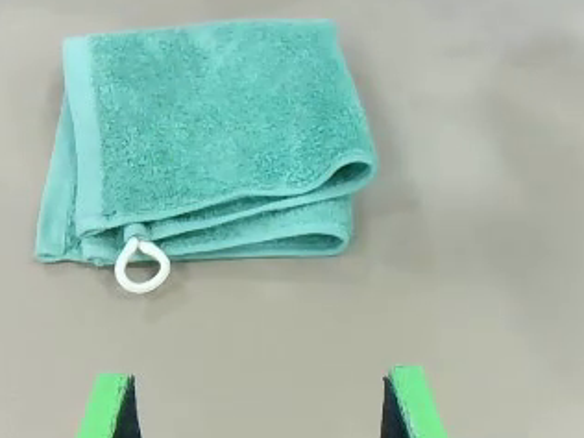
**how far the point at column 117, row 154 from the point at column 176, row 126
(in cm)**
roughly 4 cm

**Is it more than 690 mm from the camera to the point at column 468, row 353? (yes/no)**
no

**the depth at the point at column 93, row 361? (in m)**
roughly 0.33 m

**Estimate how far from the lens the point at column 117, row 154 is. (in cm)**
roughly 39 cm

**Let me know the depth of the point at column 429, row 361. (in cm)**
roughly 34 cm

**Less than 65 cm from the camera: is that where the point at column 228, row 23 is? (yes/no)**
yes

